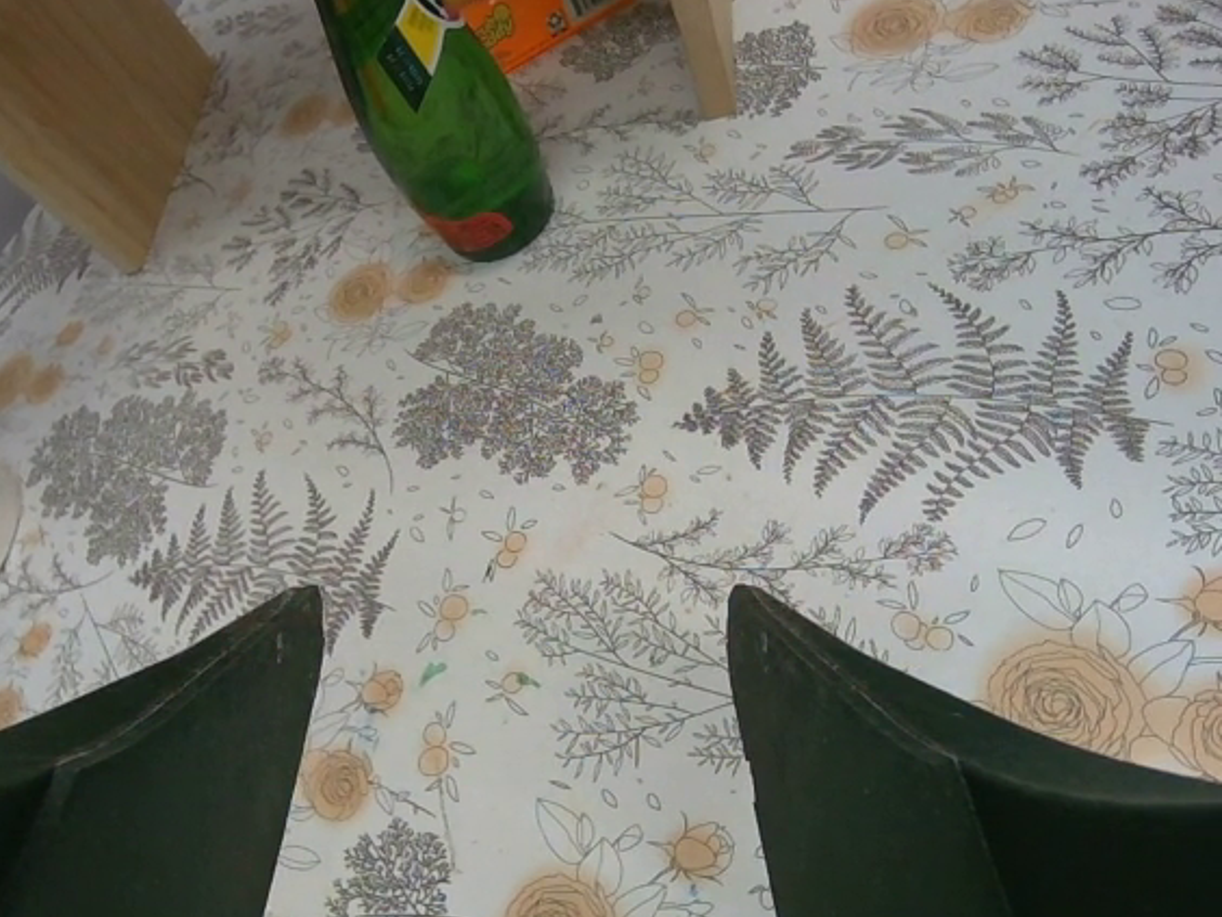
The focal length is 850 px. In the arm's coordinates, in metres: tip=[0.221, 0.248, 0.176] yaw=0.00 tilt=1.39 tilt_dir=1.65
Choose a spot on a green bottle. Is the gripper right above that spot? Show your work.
Green bottle: at (445, 122)
Where the gripper would land: (724, 776)
Offset right in the picture ~ -0.070 m
Offset up in the picture ~ 0.251 m
Picture right, in the arm's axes = (cos(yaw), sin(yaw)) = (cos(0.00), sin(0.00)) = (1.000, 0.000)
Picture up, in the arm's axes = (-sin(yaw), cos(yaw)) = (0.000, 1.000)
Move = offset right * picture right + offset up * picture up = -0.070 * (1.000, 0.000) + 0.251 * (0.000, 1.000) = (-0.070, 0.251) m
Target = tip + move = (0.221, 0.248) + (-0.070, 0.251) = (0.151, 0.499) m
Length of the move = sqrt((-0.070)**2 + 0.251**2) = 0.261 m
Lined up (within 0.02 m)? 0.261 >= 0.02, so no
